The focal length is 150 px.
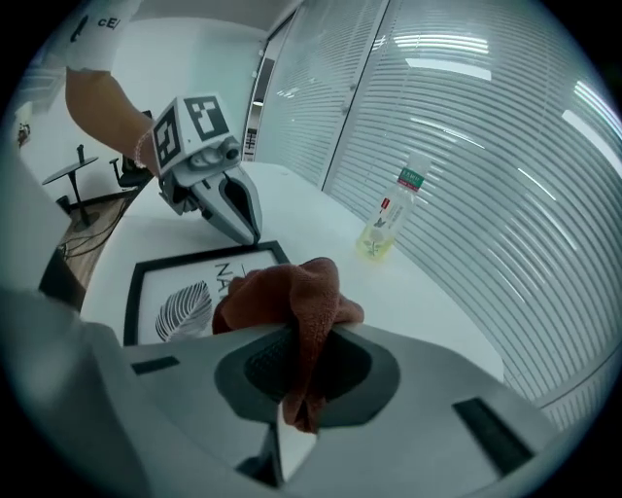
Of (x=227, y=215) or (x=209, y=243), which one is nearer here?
(x=227, y=215)

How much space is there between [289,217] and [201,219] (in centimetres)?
17.7

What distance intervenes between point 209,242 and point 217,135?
0.148 m

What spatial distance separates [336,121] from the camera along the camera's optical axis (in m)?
0.456

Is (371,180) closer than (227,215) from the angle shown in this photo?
No

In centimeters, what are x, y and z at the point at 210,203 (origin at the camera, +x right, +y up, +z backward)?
(-11.8, 5.0, -14.7)

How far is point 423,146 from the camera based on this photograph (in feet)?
0.920

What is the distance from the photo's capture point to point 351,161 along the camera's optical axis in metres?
0.461

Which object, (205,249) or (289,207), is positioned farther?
(289,207)

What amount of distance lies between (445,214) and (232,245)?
1.498 feet

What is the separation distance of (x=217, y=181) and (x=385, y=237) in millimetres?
278

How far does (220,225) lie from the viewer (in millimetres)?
165

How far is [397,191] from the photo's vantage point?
0.217 metres

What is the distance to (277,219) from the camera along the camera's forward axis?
30.0 centimetres

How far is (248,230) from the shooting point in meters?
0.184

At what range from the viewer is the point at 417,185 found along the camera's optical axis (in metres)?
0.200

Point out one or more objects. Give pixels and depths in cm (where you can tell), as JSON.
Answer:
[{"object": "bottle", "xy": [386, 219], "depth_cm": 23.8}, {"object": "cloth", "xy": [283, 291]}]

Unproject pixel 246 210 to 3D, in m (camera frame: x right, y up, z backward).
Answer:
(-0.094, 0.052, -0.196)
